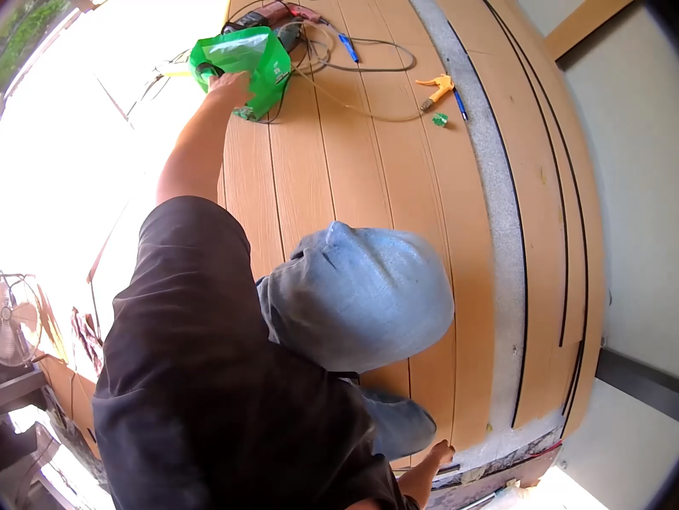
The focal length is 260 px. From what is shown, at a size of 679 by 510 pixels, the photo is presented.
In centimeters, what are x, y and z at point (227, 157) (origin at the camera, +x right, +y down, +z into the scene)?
(-33.0, -29.1, 69.5)

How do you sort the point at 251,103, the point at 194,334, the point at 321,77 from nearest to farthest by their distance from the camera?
the point at 194,334 < the point at 251,103 < the point at 321,77

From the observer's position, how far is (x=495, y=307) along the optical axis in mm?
729

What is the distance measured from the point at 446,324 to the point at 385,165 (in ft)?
1.849

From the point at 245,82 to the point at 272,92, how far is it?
204 mm

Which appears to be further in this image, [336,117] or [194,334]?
[336,117]

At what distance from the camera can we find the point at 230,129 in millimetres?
697

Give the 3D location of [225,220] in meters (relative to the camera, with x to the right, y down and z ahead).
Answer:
(-0.117, -0.036, 0.253)

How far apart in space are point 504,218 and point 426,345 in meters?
0.708

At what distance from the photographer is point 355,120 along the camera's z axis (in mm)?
698

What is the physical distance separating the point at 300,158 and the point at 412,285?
0.588 meters

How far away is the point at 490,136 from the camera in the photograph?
0.721 meters

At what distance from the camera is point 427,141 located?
0.699 m

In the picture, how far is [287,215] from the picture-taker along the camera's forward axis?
70.0cm

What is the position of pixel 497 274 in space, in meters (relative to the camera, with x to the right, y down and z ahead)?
(0.502, 0.061, 0.726)

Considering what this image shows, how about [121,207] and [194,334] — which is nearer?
[194,334]

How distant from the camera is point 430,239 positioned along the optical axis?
2.315 feet

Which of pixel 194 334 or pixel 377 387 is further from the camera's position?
pixel 377 387

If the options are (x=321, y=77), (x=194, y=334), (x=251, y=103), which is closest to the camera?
(x=194, y=334)

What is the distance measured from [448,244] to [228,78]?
0.694 metres

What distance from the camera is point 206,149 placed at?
0.306 m

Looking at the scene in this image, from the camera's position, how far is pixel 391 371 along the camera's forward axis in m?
0.717

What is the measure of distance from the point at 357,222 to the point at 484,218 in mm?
392
